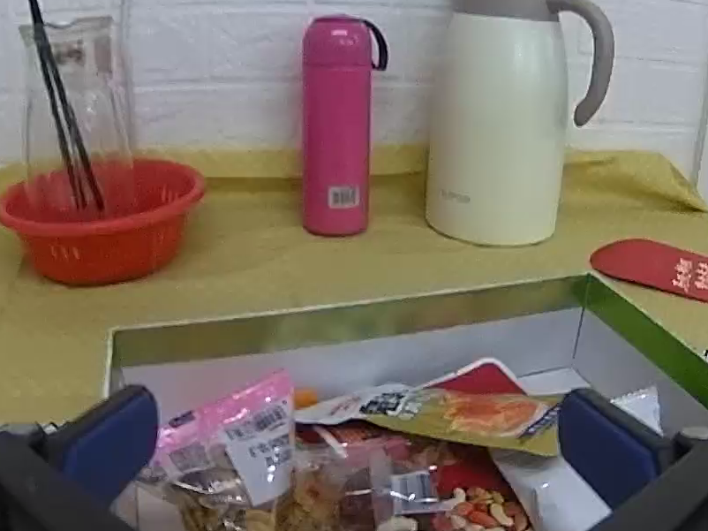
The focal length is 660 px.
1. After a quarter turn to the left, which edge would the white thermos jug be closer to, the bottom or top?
top
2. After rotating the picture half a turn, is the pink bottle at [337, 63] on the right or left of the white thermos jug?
right
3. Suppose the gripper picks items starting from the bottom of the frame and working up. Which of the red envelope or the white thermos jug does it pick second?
the white thermos jug
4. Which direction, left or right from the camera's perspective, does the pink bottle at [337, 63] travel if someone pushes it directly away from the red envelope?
left
